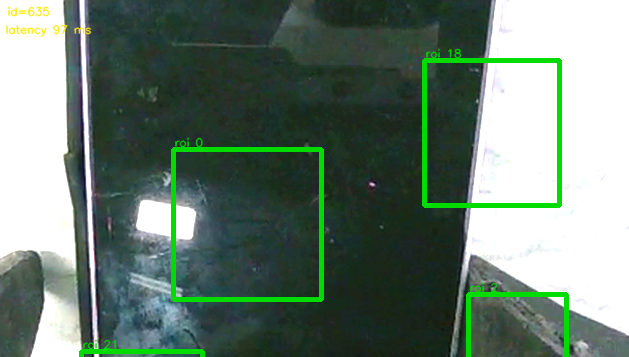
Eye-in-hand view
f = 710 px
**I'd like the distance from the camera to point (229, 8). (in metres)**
0.117 m

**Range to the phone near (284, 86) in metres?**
0.121 m

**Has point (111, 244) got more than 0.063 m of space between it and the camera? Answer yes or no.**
yes

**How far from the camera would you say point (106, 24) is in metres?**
0.118 m

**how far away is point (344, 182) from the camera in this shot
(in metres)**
0.127 m

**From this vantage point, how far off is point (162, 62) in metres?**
0.120 m

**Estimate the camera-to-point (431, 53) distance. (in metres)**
0.120 m

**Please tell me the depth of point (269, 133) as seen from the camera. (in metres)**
0.124 m

